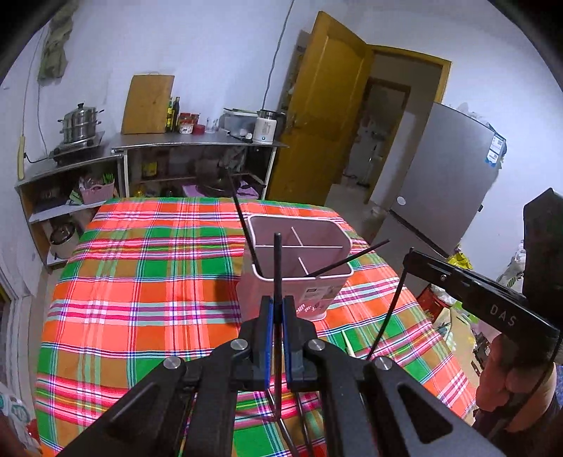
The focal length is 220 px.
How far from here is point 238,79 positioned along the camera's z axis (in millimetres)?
1310

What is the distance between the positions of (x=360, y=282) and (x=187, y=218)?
43.8 cm

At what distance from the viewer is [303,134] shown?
161.3cm

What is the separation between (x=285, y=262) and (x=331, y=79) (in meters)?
1.830

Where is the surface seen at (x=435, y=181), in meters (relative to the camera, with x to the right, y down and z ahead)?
(0.877, -0.361, 0.942)

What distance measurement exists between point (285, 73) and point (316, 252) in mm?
1931

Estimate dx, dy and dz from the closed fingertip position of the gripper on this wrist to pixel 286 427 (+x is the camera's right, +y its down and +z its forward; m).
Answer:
(0.009, 0.191, 0.068)

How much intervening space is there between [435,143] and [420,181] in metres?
0.256

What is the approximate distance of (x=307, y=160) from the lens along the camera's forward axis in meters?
1.824

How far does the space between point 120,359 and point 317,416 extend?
10.75 inches

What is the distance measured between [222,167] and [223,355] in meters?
1.726

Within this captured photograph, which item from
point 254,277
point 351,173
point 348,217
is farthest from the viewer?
point 351,173

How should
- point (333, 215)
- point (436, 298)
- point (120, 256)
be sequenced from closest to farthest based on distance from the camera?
point (120, 256) → point (333, 215) → point (436, 298)

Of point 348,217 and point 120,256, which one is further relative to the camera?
point 348,217

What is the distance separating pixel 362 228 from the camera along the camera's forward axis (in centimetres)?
239.1

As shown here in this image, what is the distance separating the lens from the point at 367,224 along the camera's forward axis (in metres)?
2.531

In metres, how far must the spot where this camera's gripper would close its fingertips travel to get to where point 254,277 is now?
0.131

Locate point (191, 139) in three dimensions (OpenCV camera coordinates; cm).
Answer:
(-54.3, -66.3, 114.6)

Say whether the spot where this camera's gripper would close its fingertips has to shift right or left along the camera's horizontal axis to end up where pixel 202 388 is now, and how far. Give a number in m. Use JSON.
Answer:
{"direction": "left", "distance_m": 0.025}

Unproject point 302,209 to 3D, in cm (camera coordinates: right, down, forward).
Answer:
(7.6, -11.9, 70.0)

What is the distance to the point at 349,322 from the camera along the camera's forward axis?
14.20 inches

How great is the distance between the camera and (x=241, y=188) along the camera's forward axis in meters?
1.584

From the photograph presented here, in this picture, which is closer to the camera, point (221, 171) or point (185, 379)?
point (185, 379)

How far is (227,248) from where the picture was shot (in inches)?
16.77

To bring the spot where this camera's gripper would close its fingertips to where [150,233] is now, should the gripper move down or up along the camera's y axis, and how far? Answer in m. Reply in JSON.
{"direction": "up", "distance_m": 0.061}

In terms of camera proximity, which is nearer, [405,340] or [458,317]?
[405,340]

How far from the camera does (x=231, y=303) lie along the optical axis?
0.342 metres
